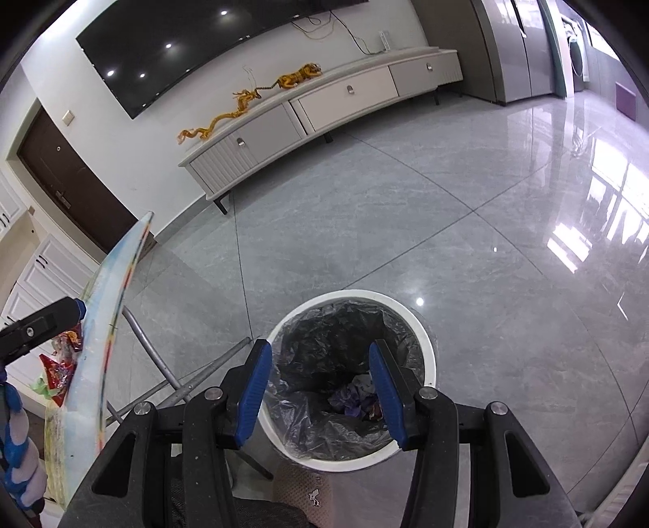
i need the depth for the spot at 422,206 -> The camera is 0.758 m from the spot at 422,206.
Determine whether the spot at 191,363 or the spot at 268,233 is closer to the camera. -> Looks like the spot at 191,363.
ok so the spot at 460,95 and the spot at 393,162, which one is further away from the camera in this shot -> The spot at 460,95, it's more distant.
For my depth test, please say which of the spot at 265,130 and the spot at 440,215 is the farther object. -> Farther: the spot at 265,130
What's the as-the-crow-flies distance from the spot at 265,130 to the spot at 460,95? -> roughly 1.386 m
Based on this photo, what's the distance between the spot at 191,363 and the spot at 422,206? -> Best guess: 0.978 m.
